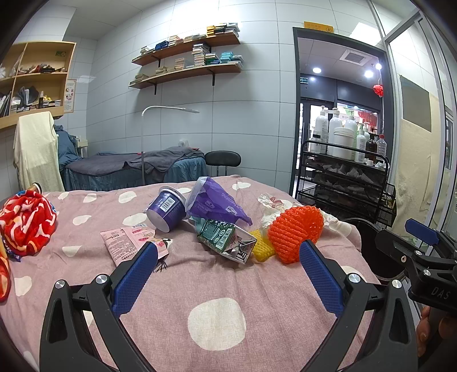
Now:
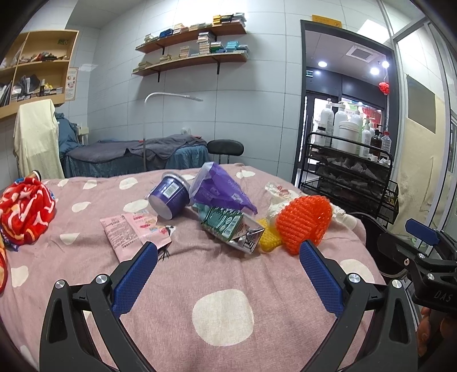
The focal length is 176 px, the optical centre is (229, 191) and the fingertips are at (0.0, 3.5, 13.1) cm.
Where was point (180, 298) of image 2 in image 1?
[177, 306]
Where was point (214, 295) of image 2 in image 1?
[209, 304]
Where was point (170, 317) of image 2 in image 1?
[167, 324]
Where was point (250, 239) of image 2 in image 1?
[242, 250]
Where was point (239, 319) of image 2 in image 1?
[232, 326]
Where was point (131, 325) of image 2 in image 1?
[131, 331]
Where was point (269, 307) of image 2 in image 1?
[260, 314]
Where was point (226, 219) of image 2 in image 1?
[220, 232]
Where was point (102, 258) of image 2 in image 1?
[103, 269]
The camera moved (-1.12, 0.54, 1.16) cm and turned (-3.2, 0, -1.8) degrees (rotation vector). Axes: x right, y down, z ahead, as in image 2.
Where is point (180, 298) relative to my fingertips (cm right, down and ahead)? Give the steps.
Match in image 1: (177, 306)
Lens distortion: too large to triangulate
Depth by eye ≈ 16.4 cm
Right of the camera ≈ -5.4 cm
Down from the camera ≈ 11.9 cm
Offset = (right, down, depth) - fingertips = (-5.4, 11.9, 16.4) - (0.0, 3.5, 13.1) = (-5.4, 8.4, 3.3) cm
Is that point where the fingertips would close? no
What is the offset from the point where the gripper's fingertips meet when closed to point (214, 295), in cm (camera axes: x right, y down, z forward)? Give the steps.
Match in image 1: (209, 304)
Lens distortion: too large to triangulate
Depth by eye ≈ 16.9 cm
Right of the camera ≈ -1.6 cm
Down from the camera ≈ 11.4 cm
Offset = (right, down, depth) - fingertips = (-1.6, 11.4, 16.9) - (0.0, 3.5, 13.1) = (-1.6, 7.9, 3.8) cm
Is that point where the fingertips would close? no
